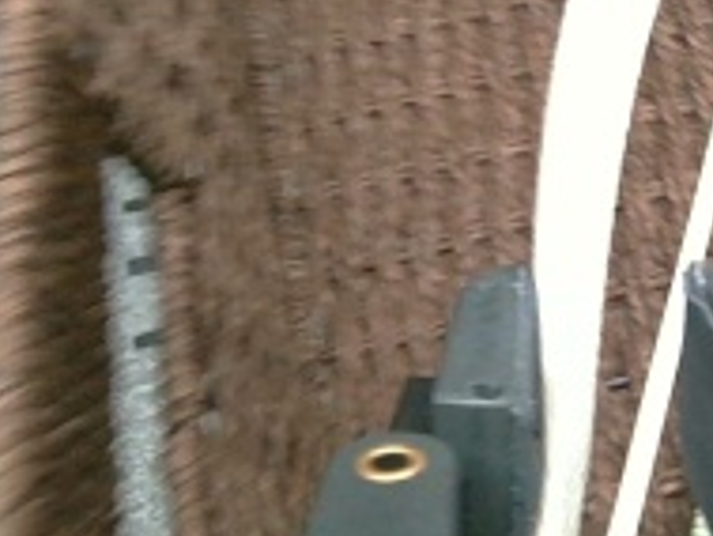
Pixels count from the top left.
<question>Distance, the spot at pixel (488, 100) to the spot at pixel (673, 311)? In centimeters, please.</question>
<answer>Around 8.5 cm.</answer>
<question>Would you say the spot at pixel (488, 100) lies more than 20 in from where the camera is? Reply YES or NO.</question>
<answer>NO.</answer>
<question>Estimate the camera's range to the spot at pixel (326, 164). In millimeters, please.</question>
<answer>Around 249 mm.</answer>
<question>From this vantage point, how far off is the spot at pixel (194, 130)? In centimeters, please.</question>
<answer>Around 19.3 cm.</answer>
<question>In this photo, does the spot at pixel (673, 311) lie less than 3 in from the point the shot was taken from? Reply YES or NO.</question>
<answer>NO.</answer>
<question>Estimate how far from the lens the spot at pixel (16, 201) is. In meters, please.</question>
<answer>Around 0.120 m.</answer>
